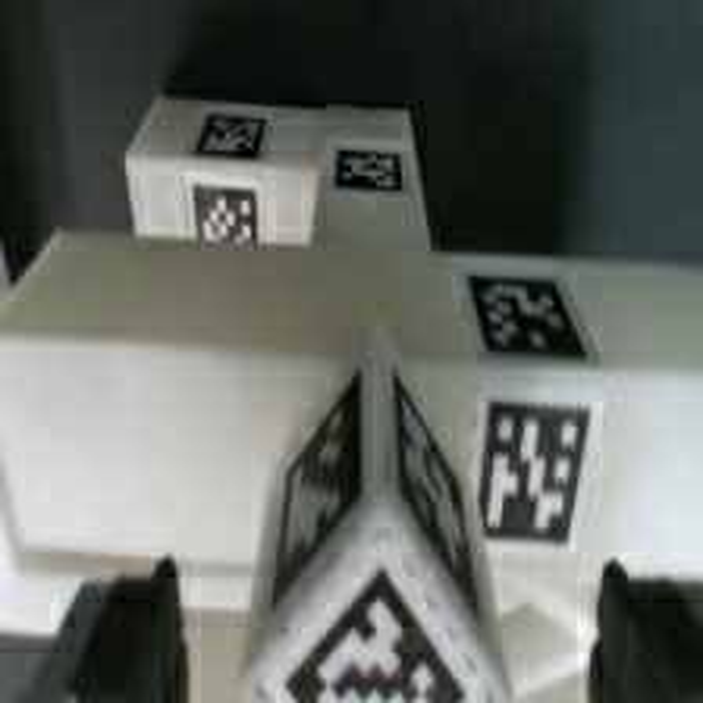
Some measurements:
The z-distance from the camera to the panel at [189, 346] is 4.0 in.
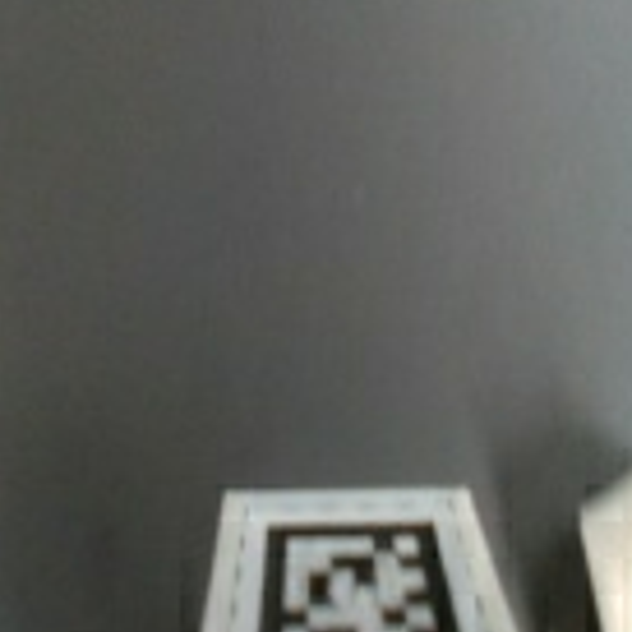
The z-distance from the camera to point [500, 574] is 8.3 in.
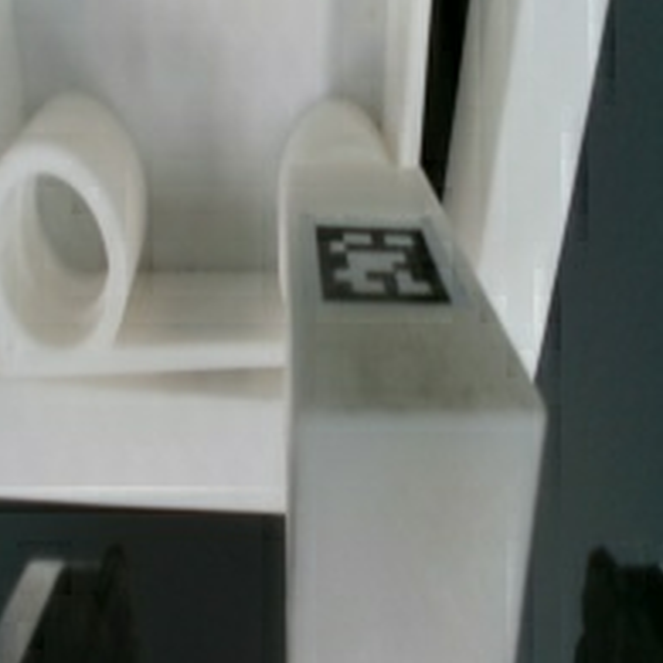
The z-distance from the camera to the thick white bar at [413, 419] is 2.5 in.
